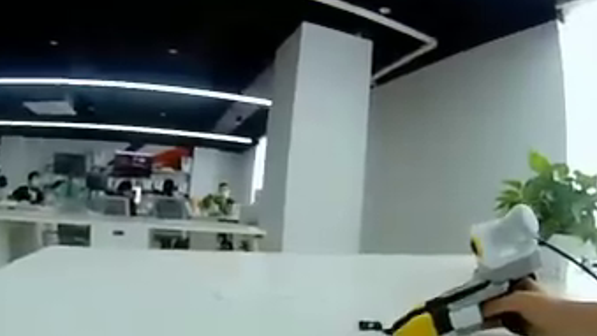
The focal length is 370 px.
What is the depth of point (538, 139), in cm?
237.8
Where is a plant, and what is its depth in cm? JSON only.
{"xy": [566, 201], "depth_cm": 90.6}
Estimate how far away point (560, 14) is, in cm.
212.8
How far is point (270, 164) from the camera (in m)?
3.286
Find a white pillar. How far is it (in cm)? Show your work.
Position in the image: (324, 65)
Edge pixels: (268, 135), (365, 141)
Size in the image = sqrt((365 - 268)^2 + (141 - 135)^2) = 97 px
Real size ≈ 85.8 cm
Distance from the camera = focal length * real size / size in the image = 370 * 85.8 / 97 = 327.3 cm
